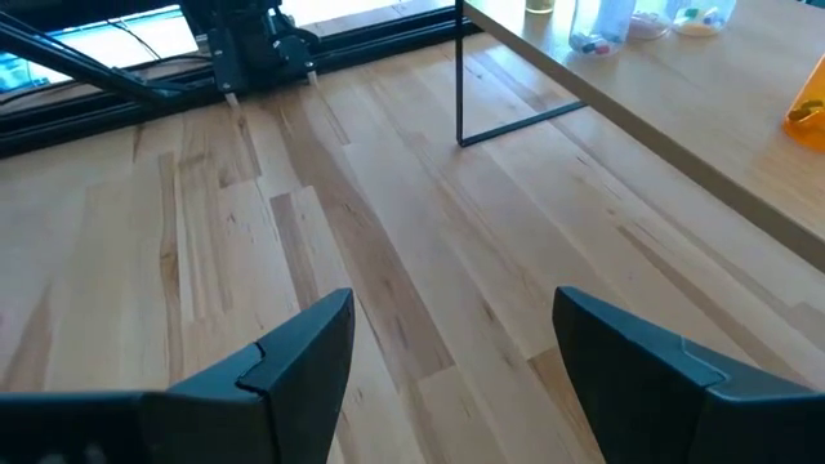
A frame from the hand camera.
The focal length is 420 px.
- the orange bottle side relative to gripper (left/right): Right
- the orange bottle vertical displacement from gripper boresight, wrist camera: 3.4 cm up
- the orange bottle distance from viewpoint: 19.7 cm
